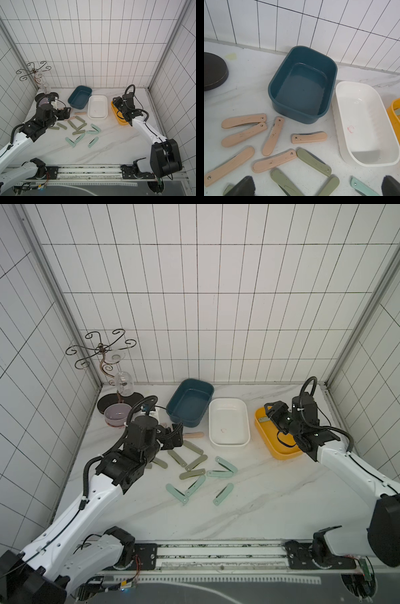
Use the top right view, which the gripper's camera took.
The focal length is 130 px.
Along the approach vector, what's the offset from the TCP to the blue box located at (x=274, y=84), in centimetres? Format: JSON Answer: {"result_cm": 27.9}
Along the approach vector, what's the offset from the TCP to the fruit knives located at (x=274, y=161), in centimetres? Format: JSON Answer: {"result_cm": 15.4}
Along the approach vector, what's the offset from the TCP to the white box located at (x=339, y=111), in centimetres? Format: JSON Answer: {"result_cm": 25.3}
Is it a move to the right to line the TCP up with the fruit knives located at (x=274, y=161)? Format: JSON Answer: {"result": false}
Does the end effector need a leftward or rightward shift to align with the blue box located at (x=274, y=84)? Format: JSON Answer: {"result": "left"}
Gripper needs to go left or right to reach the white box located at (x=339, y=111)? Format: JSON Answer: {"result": "right"}
